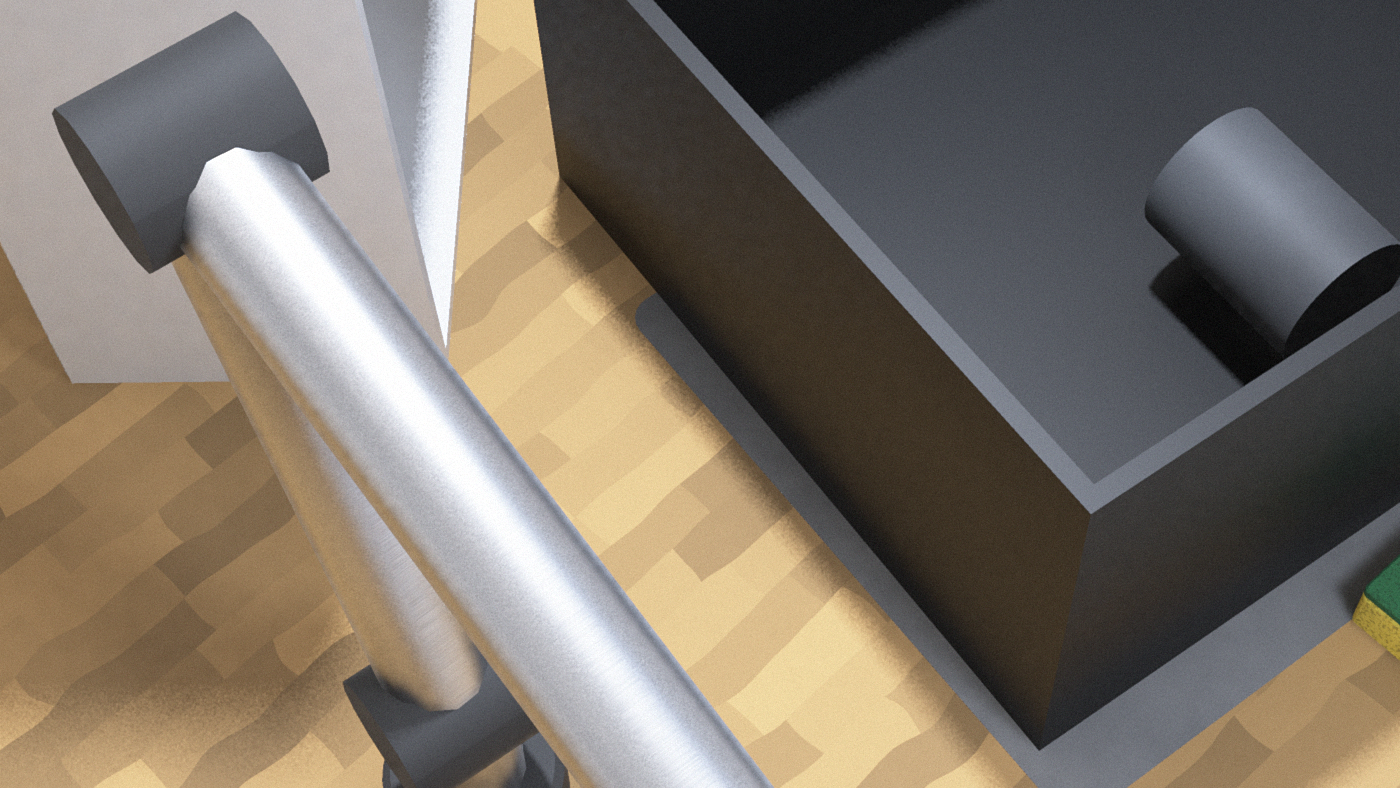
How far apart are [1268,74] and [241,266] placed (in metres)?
0.69

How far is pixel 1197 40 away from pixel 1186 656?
1.201 ft

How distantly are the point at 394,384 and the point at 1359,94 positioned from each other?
0.70m

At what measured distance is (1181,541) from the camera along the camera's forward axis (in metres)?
0.94

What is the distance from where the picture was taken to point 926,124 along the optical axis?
1.22 metres

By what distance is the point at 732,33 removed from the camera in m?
1.20

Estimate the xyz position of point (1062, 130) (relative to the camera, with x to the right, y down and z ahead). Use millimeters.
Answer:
(191, -139, 1215)

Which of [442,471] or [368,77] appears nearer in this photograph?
[442,471]

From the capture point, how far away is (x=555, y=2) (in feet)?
3.52

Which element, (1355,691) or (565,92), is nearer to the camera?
(1355,691)

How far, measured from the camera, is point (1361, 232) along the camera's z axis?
1.06 meters

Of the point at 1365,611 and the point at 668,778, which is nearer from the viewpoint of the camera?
the point at 668,778

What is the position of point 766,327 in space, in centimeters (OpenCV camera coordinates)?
(3.0, -3.0, 105.4)

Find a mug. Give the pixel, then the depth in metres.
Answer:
[1271,230], 1.066 metres

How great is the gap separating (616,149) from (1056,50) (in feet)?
0.91

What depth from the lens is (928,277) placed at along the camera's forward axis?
46.02 inches

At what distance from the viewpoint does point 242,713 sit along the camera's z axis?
3.476ft

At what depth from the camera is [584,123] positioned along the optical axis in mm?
1131
